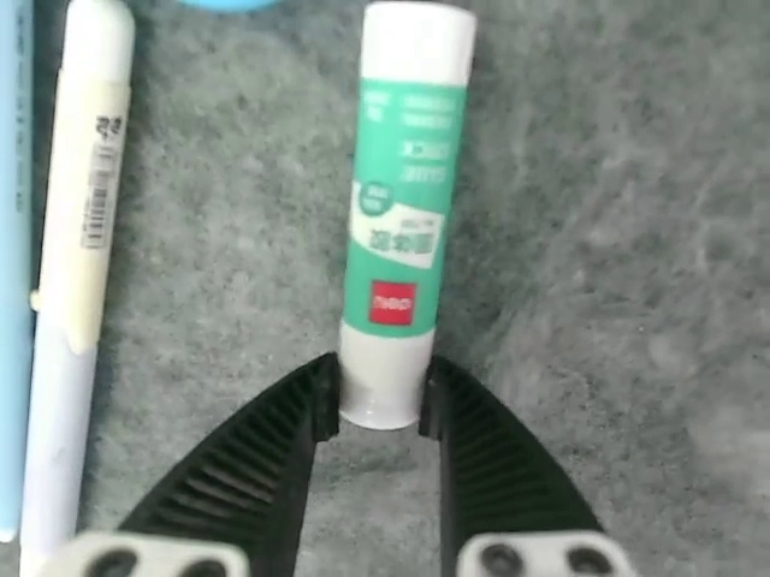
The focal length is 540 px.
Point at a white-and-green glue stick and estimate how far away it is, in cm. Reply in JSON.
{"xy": [403, 215], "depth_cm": 10.1}
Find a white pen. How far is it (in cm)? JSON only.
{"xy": [82, 239], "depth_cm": 11.1}
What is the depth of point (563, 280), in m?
0.122
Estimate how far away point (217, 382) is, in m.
0.131
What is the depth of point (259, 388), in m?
0.132
